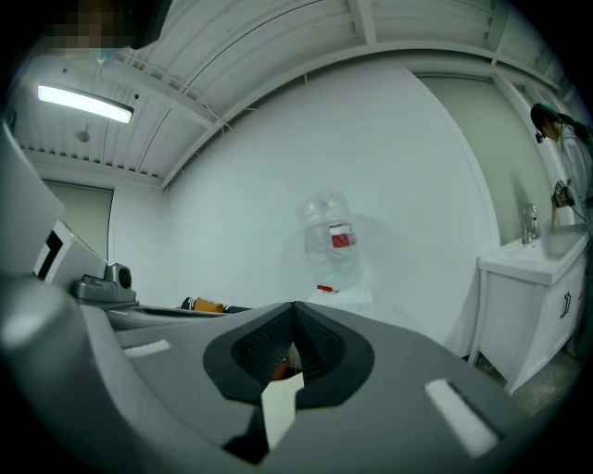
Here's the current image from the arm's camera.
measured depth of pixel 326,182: 0.898 metres
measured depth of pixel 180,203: 1.862 metres
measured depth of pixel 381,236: 0.734 metres
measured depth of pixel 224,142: 1.470 metres
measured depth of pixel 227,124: 1.394 metres
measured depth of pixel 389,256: 0.705 metres
